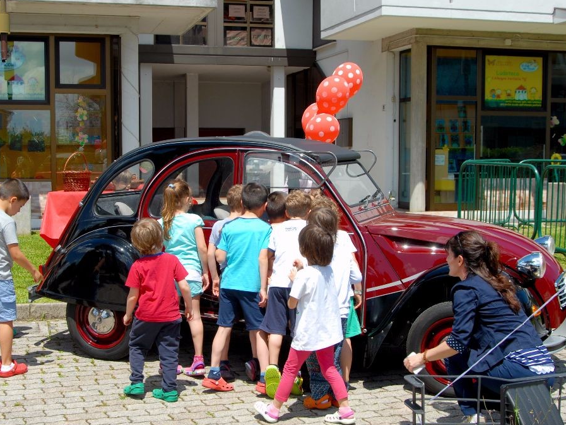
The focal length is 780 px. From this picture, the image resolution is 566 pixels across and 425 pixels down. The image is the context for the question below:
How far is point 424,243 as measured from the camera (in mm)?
5901

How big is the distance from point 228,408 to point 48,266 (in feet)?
7.82

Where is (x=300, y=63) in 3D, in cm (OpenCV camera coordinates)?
(46, -408, 2144)

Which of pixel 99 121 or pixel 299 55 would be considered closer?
pixel 99 121

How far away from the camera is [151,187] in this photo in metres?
6.63

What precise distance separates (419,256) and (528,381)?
1.81 meters

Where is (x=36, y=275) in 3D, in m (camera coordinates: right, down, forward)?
(-2.07, 0.53, 6.45)

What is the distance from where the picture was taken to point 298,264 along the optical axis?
215 inches

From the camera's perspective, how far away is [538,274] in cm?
559

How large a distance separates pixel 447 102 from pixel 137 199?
12649mm

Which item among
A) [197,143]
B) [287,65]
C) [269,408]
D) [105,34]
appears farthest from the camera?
[287,65]

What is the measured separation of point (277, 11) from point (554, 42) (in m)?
7.24

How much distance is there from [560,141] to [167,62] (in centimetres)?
997

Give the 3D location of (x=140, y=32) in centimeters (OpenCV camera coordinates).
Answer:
(-312, -393, 1701)

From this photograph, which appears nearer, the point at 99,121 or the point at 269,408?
the point at 269,408

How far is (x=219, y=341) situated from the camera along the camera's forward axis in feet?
19.6

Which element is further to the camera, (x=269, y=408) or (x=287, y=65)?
(x=287, y=65)

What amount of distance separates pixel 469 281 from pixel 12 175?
1281 cm

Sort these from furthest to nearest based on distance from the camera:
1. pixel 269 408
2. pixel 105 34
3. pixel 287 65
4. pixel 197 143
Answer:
pixel 287 65
pixel 105 34
pixel 197 143
pixel 269 408

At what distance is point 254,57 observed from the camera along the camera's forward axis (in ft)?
69.1

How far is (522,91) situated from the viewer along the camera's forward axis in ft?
61.0

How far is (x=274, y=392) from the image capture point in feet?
18.0

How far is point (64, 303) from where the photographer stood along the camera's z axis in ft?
26.9
